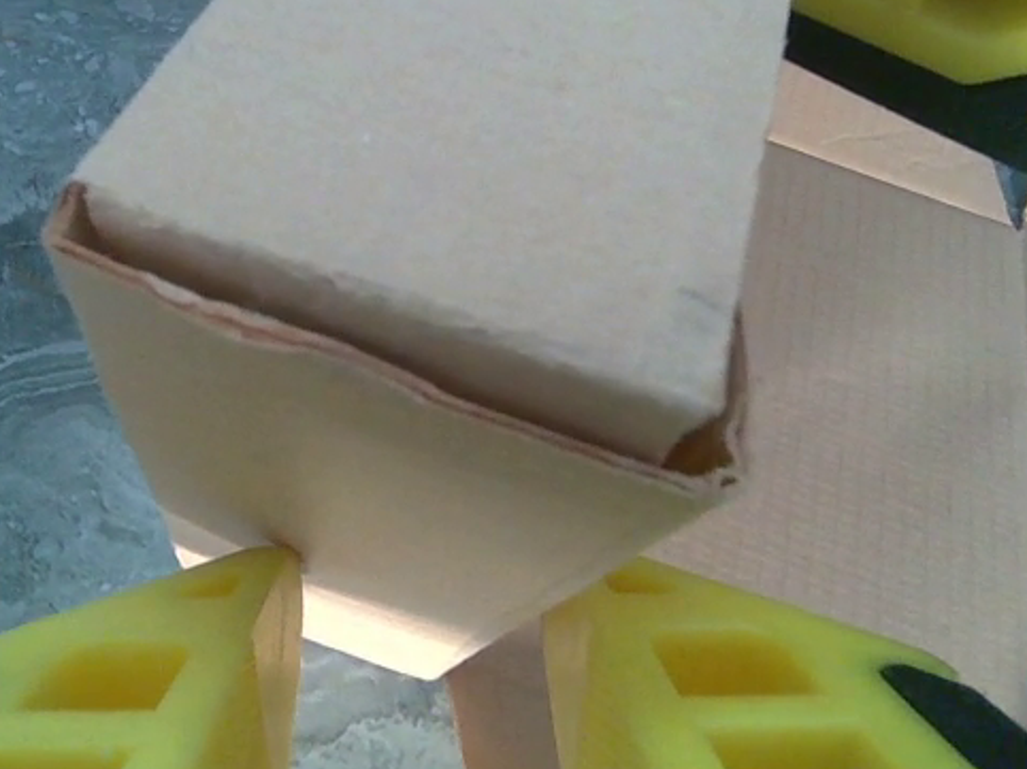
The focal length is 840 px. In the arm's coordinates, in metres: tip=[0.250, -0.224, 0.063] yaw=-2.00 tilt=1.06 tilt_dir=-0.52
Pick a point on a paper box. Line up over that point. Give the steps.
Paper box: pixel (459, 124)
Spot straight below the gripper: (416, 588)
Gap right in the picture ~ -0.006 m (measured parallel to the ground, though from here the point appears right of the landing spot)
Gap up in the picture ~ 0.013 m
Picture right, in the arm's axes = (cos(yaw), sin(yaw)) = (cos(-2.00), sin(-2.00)) = (-0.416, -0.909)
Picture up, in the arm's axes = (-sin(yaw), cos(yaw)) = (0.909, -0.416)
Move = gap right * picture right + gap up * picture up = -0.006 * (-0.416, -0.909) + 0.013 * (0.909, -0.416) = (0.014, 0.000) m
New position = tip + move = (0.250, -0.224) + (0.014, 0.000) = (0.264, -0.224) m
Length of the move = sqrt(0.014**2 + 0.000**2) = 0.014 m
Lined up to begin with (within 0.02 m)? 0.014 < 0.02, so yes
